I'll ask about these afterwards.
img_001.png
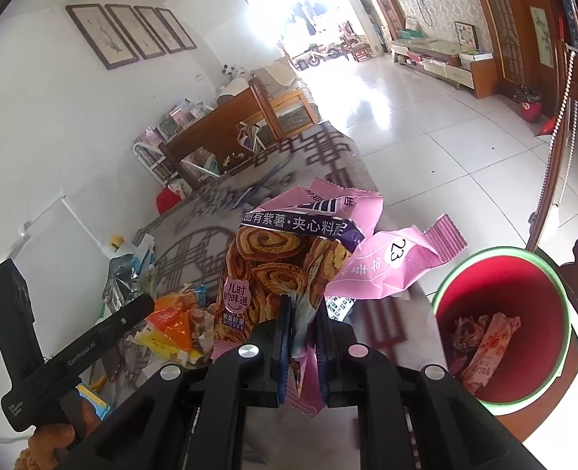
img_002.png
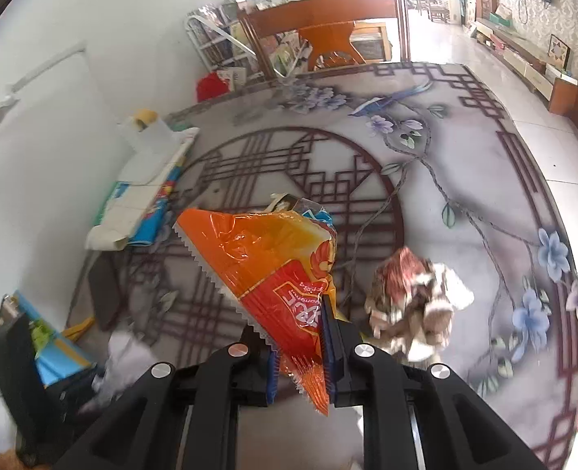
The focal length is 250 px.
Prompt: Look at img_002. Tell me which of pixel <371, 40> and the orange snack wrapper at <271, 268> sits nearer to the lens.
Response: the orange snack wrapper at <271, 268>

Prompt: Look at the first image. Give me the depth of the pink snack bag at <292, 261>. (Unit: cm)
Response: 11.9 centimeters

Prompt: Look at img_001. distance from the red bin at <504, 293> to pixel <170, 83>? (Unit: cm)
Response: 231.5 centimeters

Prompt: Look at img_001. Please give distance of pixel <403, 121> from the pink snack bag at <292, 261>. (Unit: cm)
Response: 218.2 centimeters

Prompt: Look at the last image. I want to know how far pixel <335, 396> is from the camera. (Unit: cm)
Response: 6.4 centimeters

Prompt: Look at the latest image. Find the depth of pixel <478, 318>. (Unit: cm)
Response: 17.4 centimeters

